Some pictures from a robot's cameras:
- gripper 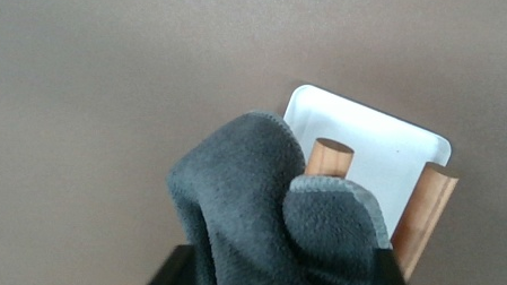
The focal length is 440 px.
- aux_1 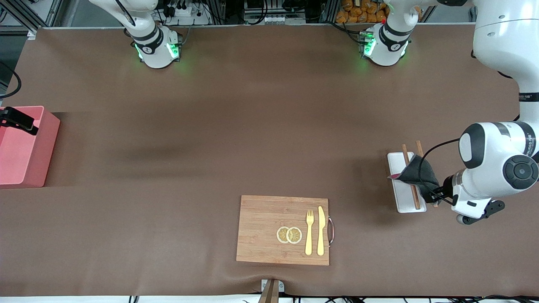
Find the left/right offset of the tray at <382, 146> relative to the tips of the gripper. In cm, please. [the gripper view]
5.5 cm right
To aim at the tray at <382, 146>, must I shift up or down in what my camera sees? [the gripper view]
Up
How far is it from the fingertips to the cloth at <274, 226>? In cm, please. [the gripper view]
Roughly 2.1 cm
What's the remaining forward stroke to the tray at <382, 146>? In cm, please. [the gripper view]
Roughly 11.6 cm
